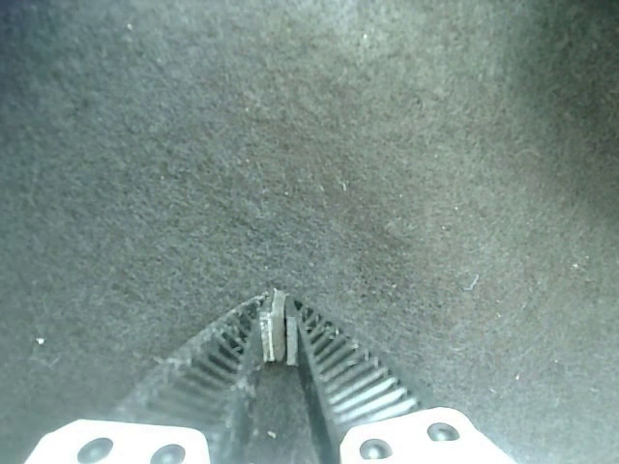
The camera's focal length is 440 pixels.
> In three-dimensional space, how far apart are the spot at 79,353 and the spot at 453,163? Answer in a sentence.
It comes to 11.9 centimeters.
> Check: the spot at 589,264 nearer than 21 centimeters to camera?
Yes.
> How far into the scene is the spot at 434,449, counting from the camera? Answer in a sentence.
I'd estimate 7.7 centimeters.
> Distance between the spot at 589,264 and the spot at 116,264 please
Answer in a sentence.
It's about 14.0 centimeters.
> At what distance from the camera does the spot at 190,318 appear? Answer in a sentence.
I'd estimate 12.6 centimeters.
